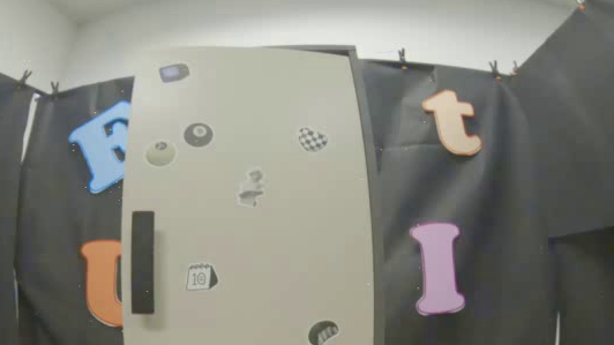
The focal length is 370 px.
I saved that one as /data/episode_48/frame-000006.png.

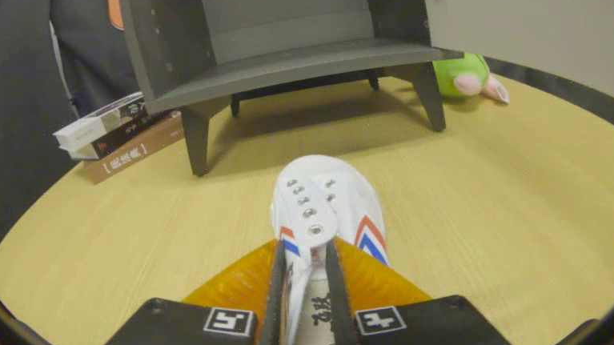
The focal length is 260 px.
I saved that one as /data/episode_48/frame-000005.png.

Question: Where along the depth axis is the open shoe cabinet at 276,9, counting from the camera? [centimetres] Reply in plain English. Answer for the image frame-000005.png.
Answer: About 42.7 cm from the camera.

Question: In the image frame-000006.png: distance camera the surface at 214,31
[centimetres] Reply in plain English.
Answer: About 159.9 cm from the camera.

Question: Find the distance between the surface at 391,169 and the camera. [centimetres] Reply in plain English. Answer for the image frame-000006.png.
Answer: The surface at 391,169 sits about 115.1 cm away.

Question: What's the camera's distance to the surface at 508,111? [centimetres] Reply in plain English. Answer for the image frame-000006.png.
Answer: It's about 117.8 cm away.

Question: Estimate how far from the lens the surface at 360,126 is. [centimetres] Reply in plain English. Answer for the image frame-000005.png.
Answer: Estimated at 43.7 cm.

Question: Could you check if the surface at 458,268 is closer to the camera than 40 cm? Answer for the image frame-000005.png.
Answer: Yes.

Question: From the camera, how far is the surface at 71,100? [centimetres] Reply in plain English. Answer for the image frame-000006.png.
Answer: Estimated at 112.6 cm.

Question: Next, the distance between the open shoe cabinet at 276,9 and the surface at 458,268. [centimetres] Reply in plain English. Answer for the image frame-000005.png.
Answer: They're about 57.4 cm apart.

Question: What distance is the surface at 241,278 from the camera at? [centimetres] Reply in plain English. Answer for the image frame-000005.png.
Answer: Approximately 11.1 cm.

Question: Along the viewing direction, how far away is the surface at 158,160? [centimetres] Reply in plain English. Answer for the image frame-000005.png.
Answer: That's 44.5 cm.

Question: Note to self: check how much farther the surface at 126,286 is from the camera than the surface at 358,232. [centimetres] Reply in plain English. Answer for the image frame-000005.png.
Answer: The surface at 126,286 is 2.5 cm farther back.

